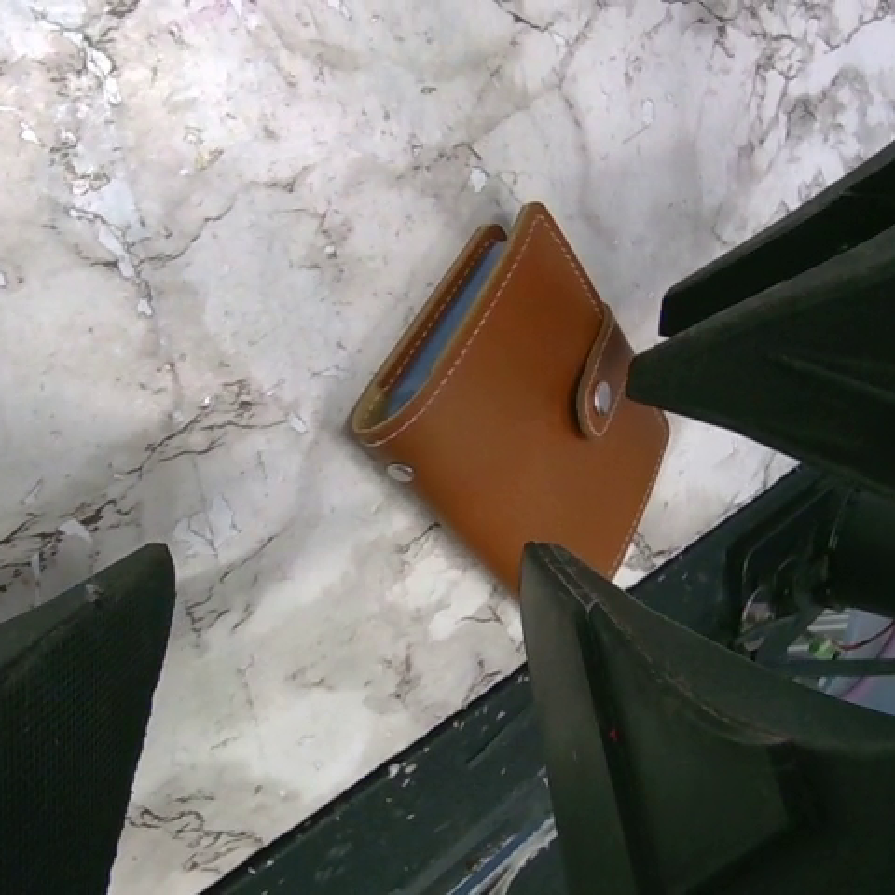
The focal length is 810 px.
Need the left-right offset of the wallet wrt the fingertips.
=> 3.6 cm right
After going 7 cm forward, am I still short of the wallet?
=> no
